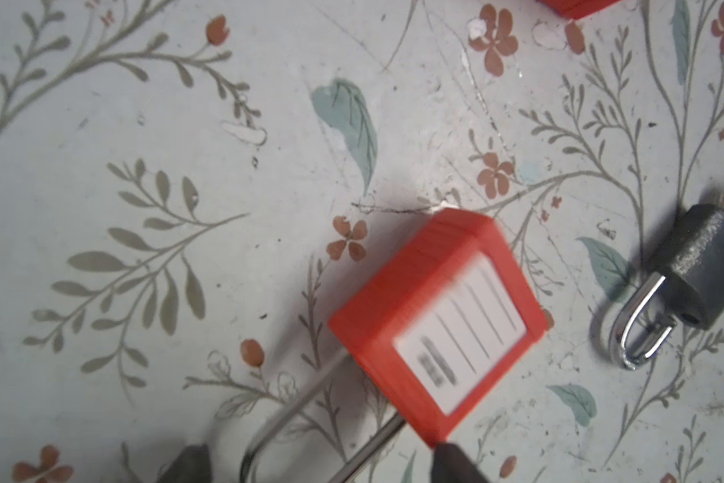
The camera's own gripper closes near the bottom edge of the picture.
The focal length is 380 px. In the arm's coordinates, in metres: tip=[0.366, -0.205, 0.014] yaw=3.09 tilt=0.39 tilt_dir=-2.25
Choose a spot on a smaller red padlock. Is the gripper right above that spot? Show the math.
Smaller red padlock: pixel (446, 318)
Spot straight below the gripper: (304, 427)
Gap right in the image: about 0.030 m
Gap up in the image: about 0.035 m
Image right, in the arm's axes = (cos(yaw), sin(yaw)) = (cos(3.09), sin(3.09)) = (-0.999, 0.052)
Image up, in the arm's axes = (-sin(yaw), cos(yaw)) = (-0.052, -0.999)
Move = gap right * image right + gap up * image up = 0.030 * (-0.999, 0.052) + 0.035 * (-0.052, -0.999) = (-0.032, -0.033) m
Goal = tip + move = (0.366, -0.205) + (-0.032, -0.033) = (0.334, -0.238) m
Distance to move = sqrt((-0.032)^2 + (-0.033)^2) = 0.046 m
Lined up (within 0.02 m)? 0.046 >= 0.02, so no
